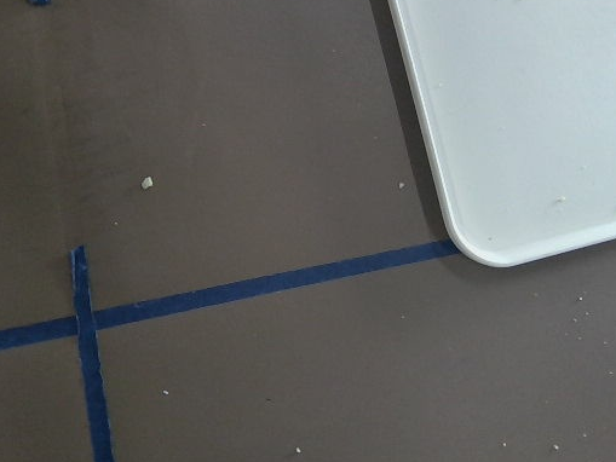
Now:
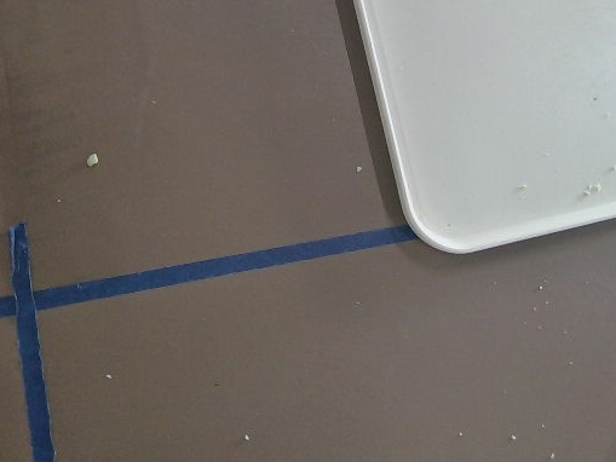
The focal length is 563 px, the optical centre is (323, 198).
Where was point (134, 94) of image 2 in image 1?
[184, 118]
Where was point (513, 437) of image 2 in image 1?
[555, 446]
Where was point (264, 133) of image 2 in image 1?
[309, 153]
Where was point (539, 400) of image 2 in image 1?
[581, 411]
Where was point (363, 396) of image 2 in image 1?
[410, 408]
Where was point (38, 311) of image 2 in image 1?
[98, 330]
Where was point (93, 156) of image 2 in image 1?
[148, 179]
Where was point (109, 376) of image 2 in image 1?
[167, 393]
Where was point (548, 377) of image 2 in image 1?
[590, 388]
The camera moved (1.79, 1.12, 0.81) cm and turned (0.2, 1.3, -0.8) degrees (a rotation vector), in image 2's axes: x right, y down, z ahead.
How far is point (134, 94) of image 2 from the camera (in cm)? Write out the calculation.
Same point in image 1: (184, 118)
Lens distortion: small
With the camera's turn undone = (184, 118) rotated by (-0.2, -1.3, 0.8) degrees = (172, 118)
Parallax in x = 172 − 134 = 38 px
Pixels from centre = 172 − 323 = -151 px
Depth = (focal length × move right − pixels from centre × move ahead) ÷ parallax = (563 × 1.79 − (-151) × 0.81) ÷ 38 = (1007.77 − (-122.31)) ÷ 38 = 1130.08 ÷ 38 = 29.7 cm
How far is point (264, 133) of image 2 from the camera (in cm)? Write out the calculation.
Same point in image 1: (309, 153)
Lens distortion: small
With the camera's turn undone = (309, 153) rotated by (-0.2, -1.3, 0.8) degrees = (297, 155)
Parallax in x = 297 − 264 = 33 px
Pixels from centre = 297 − 323 = -26 px
Depth = (focal length × move right − pixels from centre × move ahead) ÷ parallax = (563 × 1.79 − (-26) × 0.81) ÷ 33 = (1007.77 − (-21.06)) ÷ 33 = 1028.83 ÷ 33 = 31.2 cm
